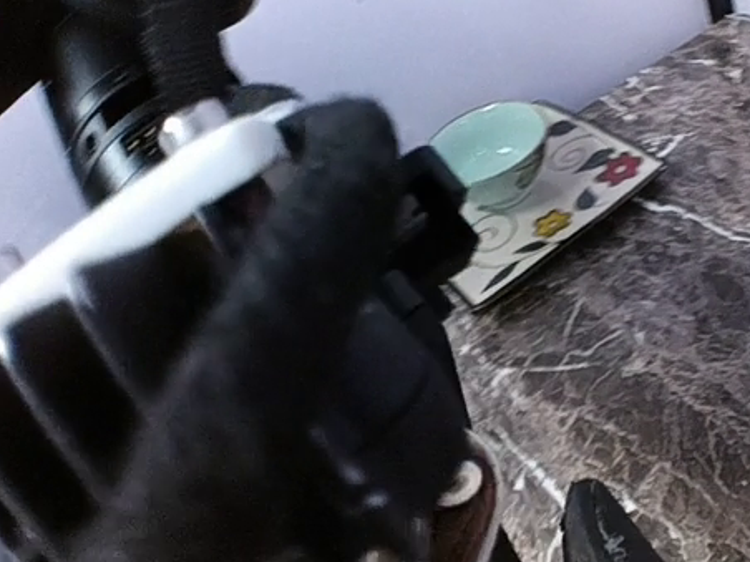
What direction, left or right, puts the gripper in line with the patterned tray at [594, 169]?
a: left b: right

b

Compute the distance along the gripper's forward axis from the finger tips to the patterned tray at [594, 169].
a: 62.6 cm b: 41.7 cm

b

